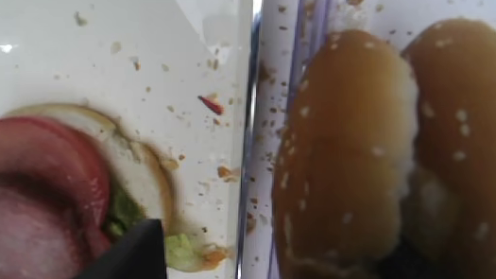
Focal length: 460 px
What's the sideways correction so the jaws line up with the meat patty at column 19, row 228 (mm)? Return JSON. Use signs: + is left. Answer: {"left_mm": 91}
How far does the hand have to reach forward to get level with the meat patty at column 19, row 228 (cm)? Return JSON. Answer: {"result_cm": 5.0}
